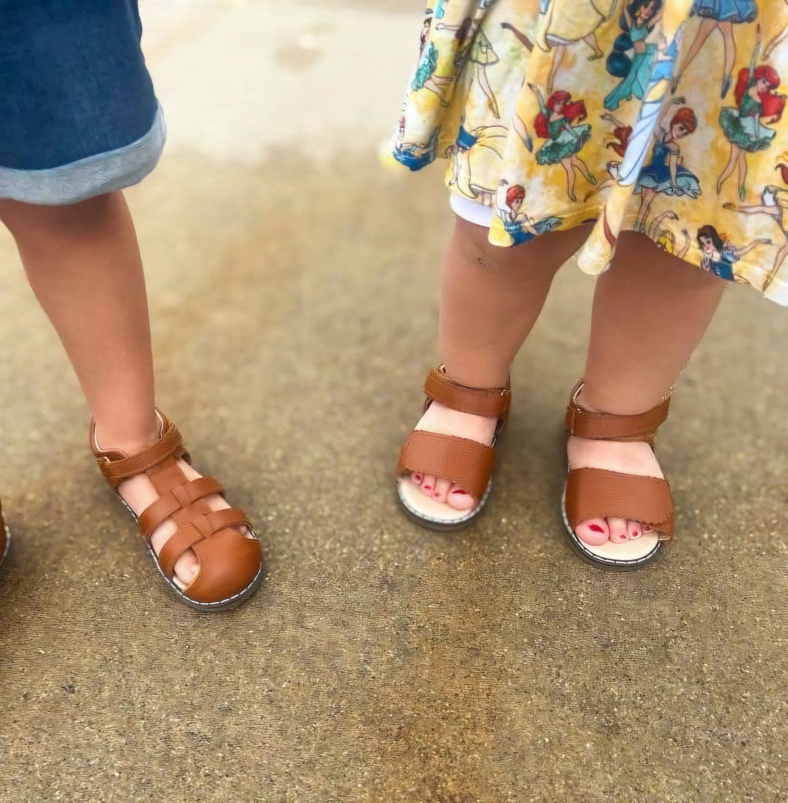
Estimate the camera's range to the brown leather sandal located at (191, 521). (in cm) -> Around 59 centimetres.
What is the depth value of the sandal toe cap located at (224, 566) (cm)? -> It's about 58 centimetres away.
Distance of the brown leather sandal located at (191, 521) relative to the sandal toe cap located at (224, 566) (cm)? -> 4 centimetres or so.
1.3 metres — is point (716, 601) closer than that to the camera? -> Yes
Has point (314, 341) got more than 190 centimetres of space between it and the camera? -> No
